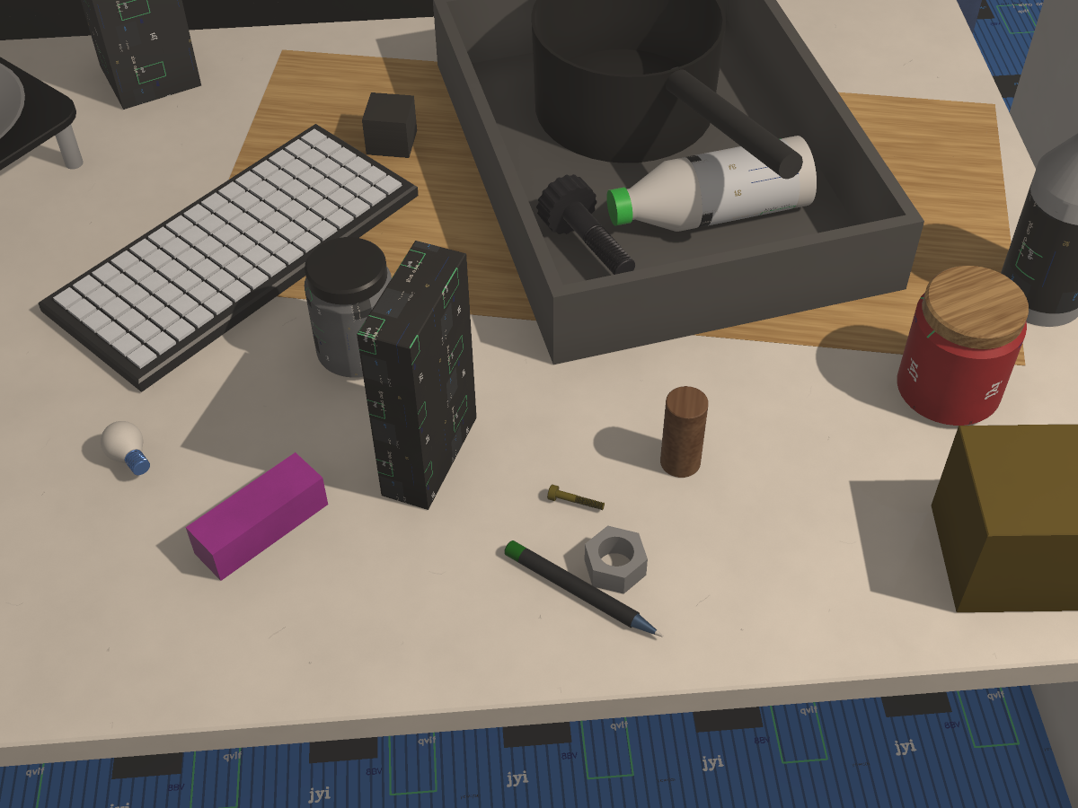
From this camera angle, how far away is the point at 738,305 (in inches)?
44.15

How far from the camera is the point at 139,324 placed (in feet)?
3.69

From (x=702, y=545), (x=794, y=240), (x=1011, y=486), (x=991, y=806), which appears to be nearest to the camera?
(x=1011, y=486)

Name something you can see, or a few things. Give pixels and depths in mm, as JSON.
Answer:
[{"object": "bottle", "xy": [713, 189], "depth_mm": 1166}, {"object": "bolt", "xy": [572, 497], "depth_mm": 1020}]

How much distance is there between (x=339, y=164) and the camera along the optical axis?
1.24 meters

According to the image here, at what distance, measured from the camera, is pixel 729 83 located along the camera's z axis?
1.34m

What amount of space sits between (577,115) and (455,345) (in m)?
0.34

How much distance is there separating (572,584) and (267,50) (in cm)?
68.3

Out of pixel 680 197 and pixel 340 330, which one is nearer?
pixel 340 330

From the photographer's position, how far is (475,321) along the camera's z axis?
1144mm

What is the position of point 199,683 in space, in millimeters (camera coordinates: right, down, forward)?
(-223, 184, 935)

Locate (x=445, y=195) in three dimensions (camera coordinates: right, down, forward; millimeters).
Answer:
(-82, -182, 1242)

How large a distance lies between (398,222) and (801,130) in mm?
372

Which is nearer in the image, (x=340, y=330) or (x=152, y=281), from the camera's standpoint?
(x=340, y=330)

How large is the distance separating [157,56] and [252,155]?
0.13 meters

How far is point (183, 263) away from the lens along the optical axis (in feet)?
3.83

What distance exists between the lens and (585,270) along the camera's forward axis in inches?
46.31

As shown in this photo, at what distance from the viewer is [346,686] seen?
3.060 ft
